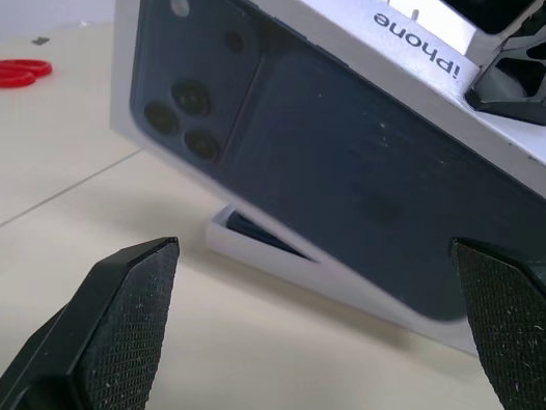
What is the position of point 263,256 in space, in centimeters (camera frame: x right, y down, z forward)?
(-0.5, 2.9, 22.8)

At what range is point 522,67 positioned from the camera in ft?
0.401

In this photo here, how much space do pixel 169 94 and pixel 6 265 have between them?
0.488ft

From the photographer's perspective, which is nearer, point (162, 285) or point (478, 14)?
point (162, 285)

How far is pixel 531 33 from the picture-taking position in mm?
143

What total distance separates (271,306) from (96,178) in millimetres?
178

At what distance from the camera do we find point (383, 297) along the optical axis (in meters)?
0.185

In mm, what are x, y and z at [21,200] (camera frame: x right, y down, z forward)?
(-171, -3, 278)

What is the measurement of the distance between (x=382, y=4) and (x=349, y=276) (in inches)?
4.36

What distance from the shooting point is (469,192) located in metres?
0.131

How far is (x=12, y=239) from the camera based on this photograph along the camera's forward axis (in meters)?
0.246

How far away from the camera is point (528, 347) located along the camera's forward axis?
0.226 feet

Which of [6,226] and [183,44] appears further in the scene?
[6,226]

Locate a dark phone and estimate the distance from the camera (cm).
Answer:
(339, 166), 14.6 cm

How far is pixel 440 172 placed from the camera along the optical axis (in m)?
0.132

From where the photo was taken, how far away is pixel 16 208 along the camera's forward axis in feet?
0.890

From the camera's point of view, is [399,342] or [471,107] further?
[399,342]

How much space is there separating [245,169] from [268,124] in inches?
0.95
